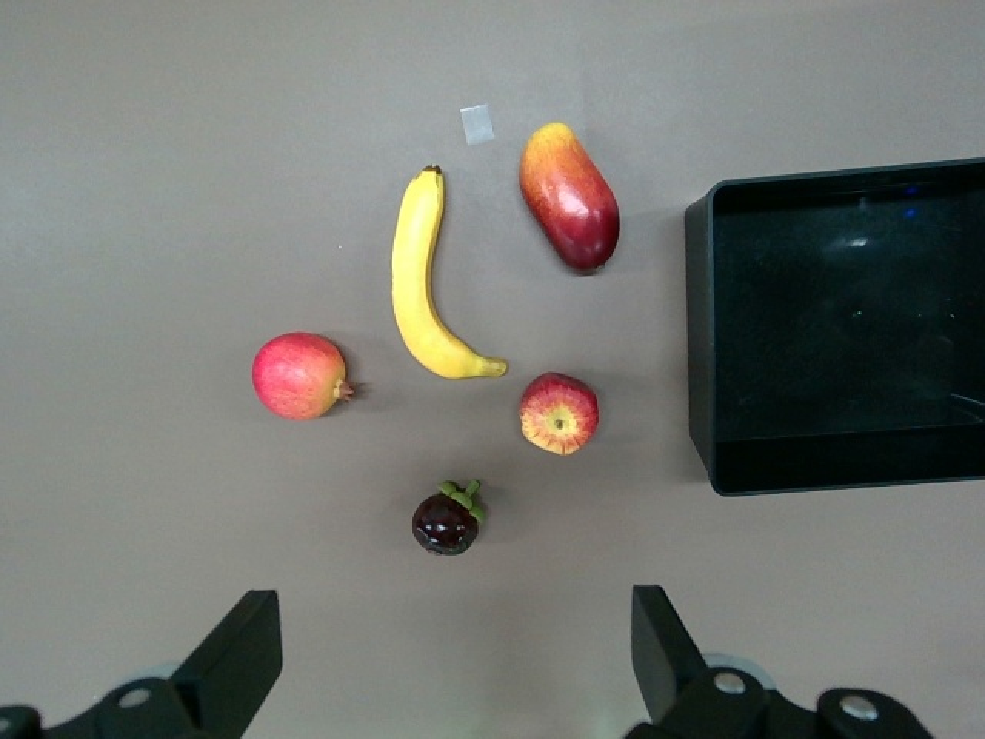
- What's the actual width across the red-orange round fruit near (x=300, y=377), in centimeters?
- 7.9 cm
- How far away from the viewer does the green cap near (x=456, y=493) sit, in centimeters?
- 55.7 cm
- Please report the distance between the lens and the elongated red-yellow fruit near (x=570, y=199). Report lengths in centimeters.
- 46.5 cm
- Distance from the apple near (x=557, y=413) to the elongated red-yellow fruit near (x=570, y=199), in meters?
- 0.173 m
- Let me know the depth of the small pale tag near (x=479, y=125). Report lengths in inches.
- 20.0 in
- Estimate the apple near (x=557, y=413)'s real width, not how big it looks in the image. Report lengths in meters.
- 0.067 m
